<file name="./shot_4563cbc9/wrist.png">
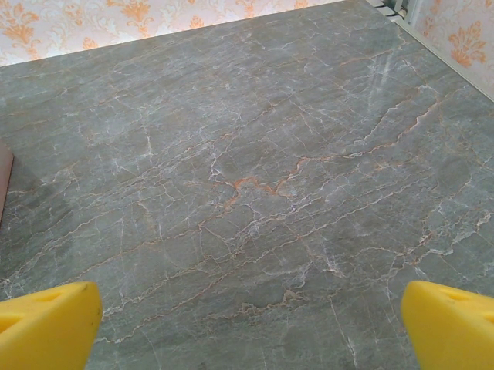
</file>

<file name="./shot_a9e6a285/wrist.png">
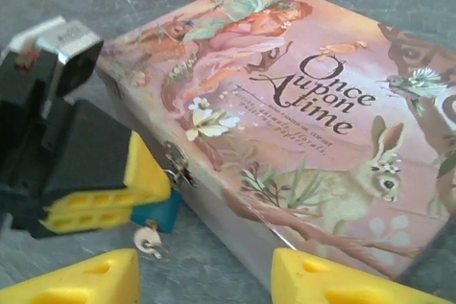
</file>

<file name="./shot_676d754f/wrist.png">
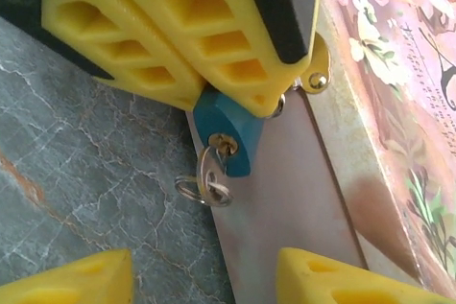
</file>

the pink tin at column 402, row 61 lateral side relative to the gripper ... Right
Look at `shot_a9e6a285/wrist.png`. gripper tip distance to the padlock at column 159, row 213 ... 12 cm
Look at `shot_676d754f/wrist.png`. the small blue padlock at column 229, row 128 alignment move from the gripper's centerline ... 1 cm right; 3 cm up
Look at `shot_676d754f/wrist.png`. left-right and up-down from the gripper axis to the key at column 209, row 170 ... 0 cm right; 2 cm up
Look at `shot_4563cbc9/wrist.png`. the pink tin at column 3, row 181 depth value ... 23 cm
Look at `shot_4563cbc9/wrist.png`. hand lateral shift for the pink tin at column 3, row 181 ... 19 cm left
